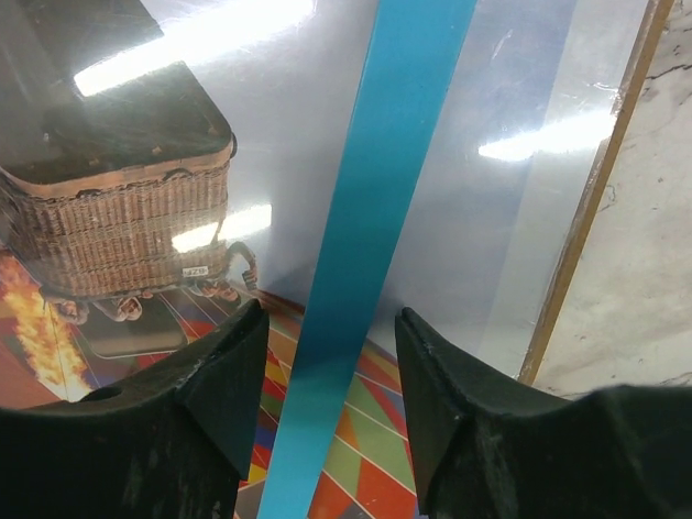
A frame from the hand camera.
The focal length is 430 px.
Which one's further back, the point at (x=602, y=108) or the point at (x=222, y=386)? point at (x=602, y=108)
Determine the distance from the point at (x=222, y=386) to the point at (x=167, y=432). Answer in centimeters. Digits only. 2.8
What is the depth value of the point at (x=58, y=201) in centimeters? Digits only. 14.1
Report the depth value at the point at (x=407, y=26). Answer in centimeters. Digits only. 10.6
does the point at (x=74, y=307) sit closer to the lens than the point at (x=167, y=432) does
Yes or no? no
Where along the depth axis is the point at (x=96, y=116), counting from the camera in centimeters? Digits only. 12.8
What distance separates the point at (x=96, y=116) from the point at (x=602, y=108) in centimeters? Digits only. 14.7
How far apart, point to point, are the point at (x=407, y=26) and the point at (x=74, y=307) in centimeters? Digits only. 15.0
